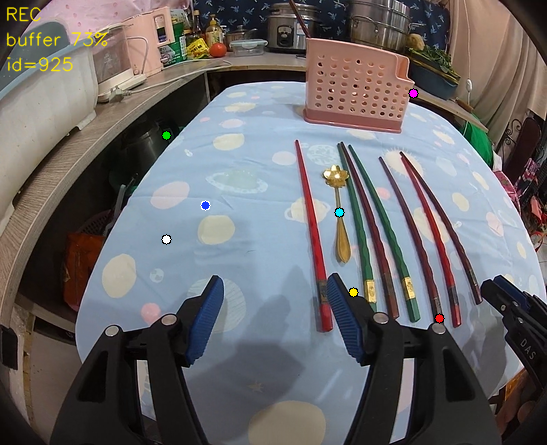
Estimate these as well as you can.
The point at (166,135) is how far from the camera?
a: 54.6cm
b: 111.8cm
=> a
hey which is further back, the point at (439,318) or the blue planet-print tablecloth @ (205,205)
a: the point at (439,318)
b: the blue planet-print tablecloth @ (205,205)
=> b
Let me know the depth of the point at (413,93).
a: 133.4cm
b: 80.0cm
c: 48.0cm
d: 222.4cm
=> c
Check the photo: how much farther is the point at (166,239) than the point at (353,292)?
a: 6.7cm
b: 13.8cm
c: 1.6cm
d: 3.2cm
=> d
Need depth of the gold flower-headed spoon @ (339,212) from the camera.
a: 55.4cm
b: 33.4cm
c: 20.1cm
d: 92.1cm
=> c
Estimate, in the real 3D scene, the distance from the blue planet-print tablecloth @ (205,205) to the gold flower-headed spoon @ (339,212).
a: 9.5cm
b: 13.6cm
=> b
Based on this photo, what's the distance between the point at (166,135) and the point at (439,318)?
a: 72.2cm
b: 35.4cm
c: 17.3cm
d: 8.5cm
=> a
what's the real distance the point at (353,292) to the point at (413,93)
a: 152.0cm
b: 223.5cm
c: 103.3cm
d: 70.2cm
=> d
